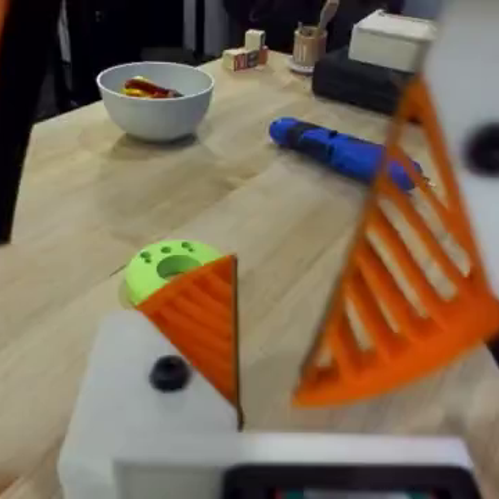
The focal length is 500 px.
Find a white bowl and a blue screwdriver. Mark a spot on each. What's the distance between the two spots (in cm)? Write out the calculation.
White bowl: at (158, 119), depth ≈ 61.7 cm
Blue screwdriver: at (343, 151), depth ≈ 60.3 cm
Offset across the image ≈ 22.6 cm
Depth offset = 61.7 − 60.3 = 1.4 cm
Total distance = √(offset across the image² + depth offset²) = √(22.6² + 1.4²) = 22.6 cm
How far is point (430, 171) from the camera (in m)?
0.647
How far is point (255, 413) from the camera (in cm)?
33.9
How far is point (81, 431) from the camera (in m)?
0.114
